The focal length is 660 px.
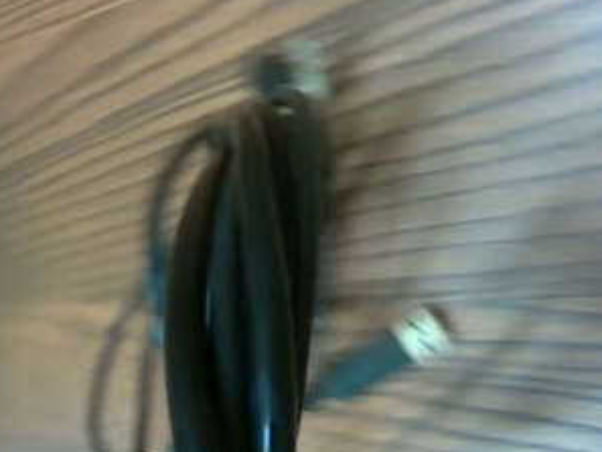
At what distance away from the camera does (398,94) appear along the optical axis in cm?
20.9

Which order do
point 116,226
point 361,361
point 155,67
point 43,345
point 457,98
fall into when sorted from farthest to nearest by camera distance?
point 43,345 → point 116,226 → point 155,67 → point 361,361 → point 457,98

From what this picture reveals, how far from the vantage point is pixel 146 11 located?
0.253 m

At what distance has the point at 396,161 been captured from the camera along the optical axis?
0.698ft

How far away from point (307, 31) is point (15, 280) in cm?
19.7

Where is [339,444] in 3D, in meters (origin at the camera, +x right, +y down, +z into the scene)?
(0.014, 0.081, 0.239)

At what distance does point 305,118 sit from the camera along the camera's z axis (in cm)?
22.6

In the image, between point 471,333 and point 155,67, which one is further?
point 155,67

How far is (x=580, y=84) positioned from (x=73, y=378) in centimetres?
25.0

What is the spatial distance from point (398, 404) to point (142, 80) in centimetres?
15.6

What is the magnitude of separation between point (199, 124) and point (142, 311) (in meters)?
0.086

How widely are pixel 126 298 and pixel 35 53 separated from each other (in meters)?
0.115

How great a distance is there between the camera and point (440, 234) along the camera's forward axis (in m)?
0.209

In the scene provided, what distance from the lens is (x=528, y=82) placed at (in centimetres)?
19.1

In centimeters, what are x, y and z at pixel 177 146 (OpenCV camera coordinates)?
(-4.8, -3.0, 25.6)

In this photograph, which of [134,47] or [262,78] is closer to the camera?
[262,78]

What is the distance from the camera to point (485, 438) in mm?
211

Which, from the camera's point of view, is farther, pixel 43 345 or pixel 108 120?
pixel 43 345

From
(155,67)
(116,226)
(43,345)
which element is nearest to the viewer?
(155,67)

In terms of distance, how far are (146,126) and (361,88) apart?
0.093m

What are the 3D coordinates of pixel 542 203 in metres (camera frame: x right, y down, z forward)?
(0.069, -0.006, 0.193)

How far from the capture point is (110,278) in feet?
0.937

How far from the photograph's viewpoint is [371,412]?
0.230 metres
